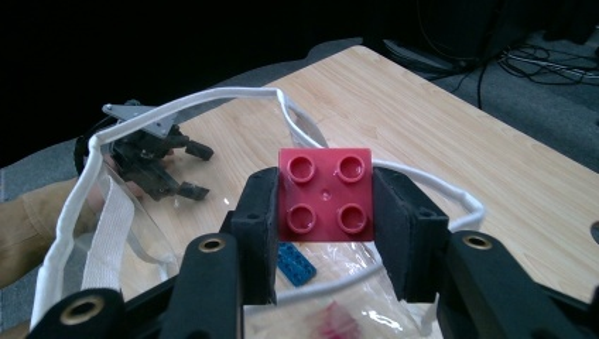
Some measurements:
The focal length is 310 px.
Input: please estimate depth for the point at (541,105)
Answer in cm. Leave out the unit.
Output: 144.4
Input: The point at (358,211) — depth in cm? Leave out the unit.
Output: 10.9
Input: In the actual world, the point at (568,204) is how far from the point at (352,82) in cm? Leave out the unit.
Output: 38.5
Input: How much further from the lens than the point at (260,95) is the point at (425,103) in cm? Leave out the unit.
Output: 27.1
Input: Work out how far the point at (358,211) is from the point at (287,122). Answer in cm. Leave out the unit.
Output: 14.5
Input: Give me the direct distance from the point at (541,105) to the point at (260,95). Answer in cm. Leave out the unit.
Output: 168.4
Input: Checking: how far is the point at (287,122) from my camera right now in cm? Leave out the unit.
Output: 24.1
